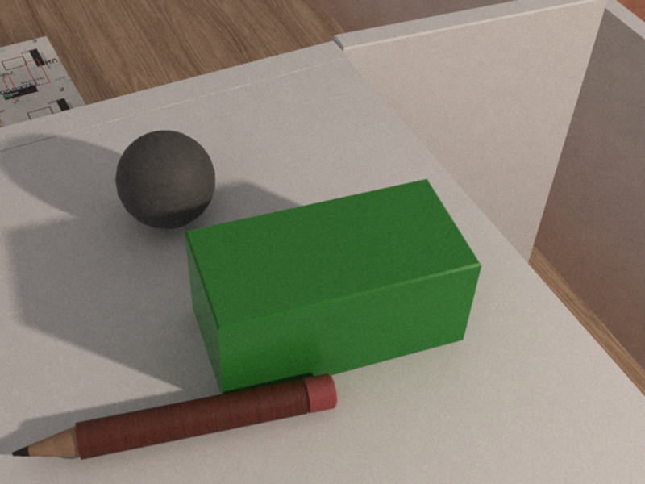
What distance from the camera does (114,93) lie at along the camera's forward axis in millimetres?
1112

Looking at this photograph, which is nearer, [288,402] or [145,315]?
[288,402]

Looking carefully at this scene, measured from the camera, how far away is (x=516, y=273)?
0.362 meters

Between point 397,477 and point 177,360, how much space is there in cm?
9.0

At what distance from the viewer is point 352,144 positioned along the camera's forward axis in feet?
1.355

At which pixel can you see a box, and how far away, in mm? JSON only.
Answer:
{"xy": [330, 285], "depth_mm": 297}

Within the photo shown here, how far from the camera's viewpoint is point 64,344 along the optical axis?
12.97 inches

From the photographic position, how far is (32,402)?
12.28 inches

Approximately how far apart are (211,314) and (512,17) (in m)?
0.288

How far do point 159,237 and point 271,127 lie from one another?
8.5 cm

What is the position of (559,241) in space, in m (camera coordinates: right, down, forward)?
(0.293, -0.001, 1.112)

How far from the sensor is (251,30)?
121.8cm

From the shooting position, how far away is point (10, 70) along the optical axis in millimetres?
645

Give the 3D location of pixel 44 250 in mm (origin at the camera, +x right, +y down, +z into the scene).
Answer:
(-112, 3, 361)

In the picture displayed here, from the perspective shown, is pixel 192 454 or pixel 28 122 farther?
pixel 28 122

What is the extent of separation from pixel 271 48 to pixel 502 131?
683mm

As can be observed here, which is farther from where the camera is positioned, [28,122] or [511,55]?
[511,55]

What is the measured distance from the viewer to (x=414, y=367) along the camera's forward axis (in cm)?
32.8
